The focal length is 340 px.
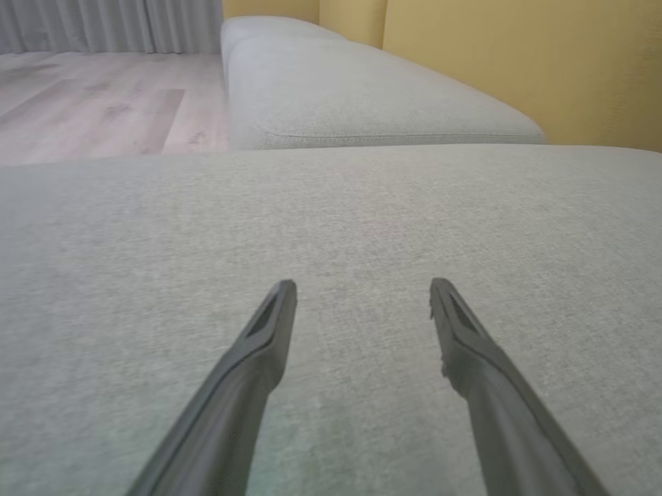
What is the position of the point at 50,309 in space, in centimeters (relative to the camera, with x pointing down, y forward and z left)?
(2.5, 14.2, 11.3)

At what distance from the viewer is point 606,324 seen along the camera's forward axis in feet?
0.461

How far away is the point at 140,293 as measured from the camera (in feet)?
0.490

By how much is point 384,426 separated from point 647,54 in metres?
0.719

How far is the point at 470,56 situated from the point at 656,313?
36.15 inches

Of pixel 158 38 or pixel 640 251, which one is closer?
pixel 640 251

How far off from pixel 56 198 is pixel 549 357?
0.285m

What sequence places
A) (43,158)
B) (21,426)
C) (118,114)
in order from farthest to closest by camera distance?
1. (118,114)
2. (43,158)
3. (21,426)

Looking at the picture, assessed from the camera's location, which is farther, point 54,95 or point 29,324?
point 54,95

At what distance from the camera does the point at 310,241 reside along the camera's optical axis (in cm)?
18.2

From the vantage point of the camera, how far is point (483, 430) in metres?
0.068

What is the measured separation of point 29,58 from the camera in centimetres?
256.3

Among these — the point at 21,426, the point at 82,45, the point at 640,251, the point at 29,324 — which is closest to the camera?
the point at 21,426

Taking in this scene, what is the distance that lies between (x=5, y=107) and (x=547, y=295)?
2.225m

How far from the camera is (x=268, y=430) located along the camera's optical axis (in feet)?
0.343

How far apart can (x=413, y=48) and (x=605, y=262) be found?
47.58 inches

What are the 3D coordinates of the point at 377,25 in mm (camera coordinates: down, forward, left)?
(-949, 1451, -199)

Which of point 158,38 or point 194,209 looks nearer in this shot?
point 194,209

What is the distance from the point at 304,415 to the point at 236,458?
0.049m

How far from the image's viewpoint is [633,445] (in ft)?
0.331

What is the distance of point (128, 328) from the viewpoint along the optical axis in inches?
5.30

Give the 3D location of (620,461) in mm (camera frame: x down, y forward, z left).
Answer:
(71, 97, -95)

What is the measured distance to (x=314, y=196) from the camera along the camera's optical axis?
0.740ft
